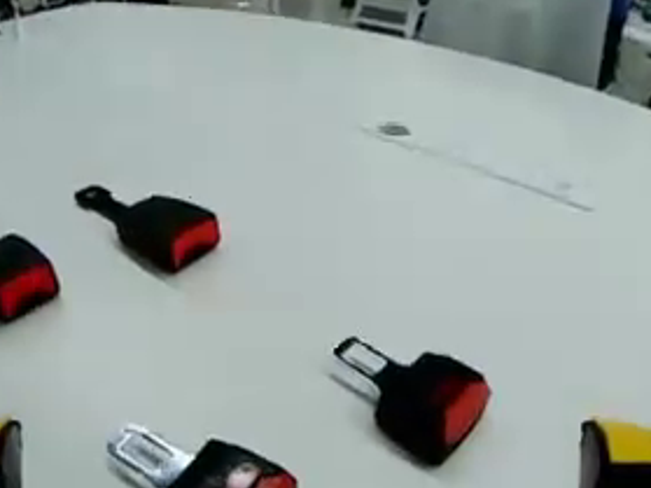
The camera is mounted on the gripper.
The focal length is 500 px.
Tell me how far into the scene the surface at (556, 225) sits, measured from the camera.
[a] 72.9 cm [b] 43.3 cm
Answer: b
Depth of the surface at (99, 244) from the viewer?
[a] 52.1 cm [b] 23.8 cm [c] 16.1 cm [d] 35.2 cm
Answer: d
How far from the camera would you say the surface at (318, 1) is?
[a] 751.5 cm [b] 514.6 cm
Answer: b
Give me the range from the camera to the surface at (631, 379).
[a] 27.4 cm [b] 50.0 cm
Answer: a
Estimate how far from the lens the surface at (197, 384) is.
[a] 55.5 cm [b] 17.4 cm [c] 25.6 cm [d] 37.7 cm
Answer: c
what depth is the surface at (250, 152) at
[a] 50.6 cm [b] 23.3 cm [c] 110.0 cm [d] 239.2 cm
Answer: a
